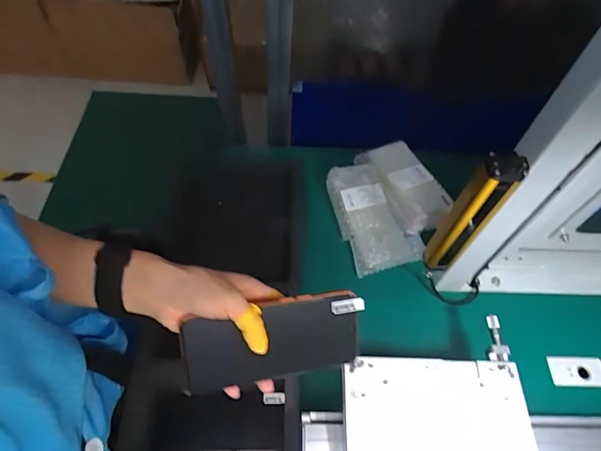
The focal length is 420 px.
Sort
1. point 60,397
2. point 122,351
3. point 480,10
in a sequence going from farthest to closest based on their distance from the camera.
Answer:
point 480,10
point 122,351
point 60,397

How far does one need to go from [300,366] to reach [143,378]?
238 millimetres

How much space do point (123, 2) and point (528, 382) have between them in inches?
60.19

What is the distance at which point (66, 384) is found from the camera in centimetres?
29.1

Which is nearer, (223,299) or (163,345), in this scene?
(223,299)

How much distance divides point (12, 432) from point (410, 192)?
580 mm

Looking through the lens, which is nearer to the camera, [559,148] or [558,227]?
[559,148]

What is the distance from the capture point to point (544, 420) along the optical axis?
492 mm

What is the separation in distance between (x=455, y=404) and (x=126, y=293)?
359 millimetres

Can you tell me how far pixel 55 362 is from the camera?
0.907 feet

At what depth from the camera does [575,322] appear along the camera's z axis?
2.022 feet

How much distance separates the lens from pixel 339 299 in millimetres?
394

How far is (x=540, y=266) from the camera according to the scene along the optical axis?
648 mm

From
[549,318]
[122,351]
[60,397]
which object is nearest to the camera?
[60,397]

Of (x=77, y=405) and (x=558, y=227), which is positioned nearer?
(x=77, y=405)

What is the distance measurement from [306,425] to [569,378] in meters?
0.380

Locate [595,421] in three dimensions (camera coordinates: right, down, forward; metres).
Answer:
(0.346, 0.229, 0.492)

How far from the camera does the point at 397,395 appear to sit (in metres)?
0.462

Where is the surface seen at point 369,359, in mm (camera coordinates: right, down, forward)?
(79, 154, 482)

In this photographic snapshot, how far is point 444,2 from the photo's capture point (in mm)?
1250

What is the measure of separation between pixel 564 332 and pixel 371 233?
31.0 centimetres

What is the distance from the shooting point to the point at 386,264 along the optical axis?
633 millimetres

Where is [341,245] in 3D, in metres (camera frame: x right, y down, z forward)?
(0.067, 0.033, 0.680)
